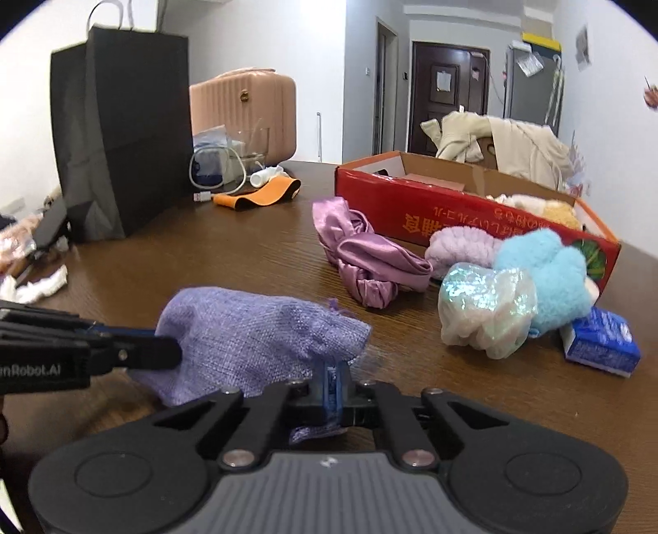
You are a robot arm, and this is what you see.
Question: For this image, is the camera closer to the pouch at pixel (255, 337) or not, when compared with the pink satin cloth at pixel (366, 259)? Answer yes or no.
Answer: Yes.

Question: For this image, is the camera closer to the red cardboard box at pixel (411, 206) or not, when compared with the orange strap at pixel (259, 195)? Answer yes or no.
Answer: Yes.

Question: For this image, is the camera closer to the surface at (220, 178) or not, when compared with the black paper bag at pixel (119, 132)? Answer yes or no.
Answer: No.

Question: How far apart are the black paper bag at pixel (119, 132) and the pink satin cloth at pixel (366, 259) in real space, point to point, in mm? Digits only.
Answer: 376

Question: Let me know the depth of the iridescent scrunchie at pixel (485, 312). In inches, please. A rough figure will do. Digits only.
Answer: 6

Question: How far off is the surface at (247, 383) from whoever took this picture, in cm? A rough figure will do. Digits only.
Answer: 14

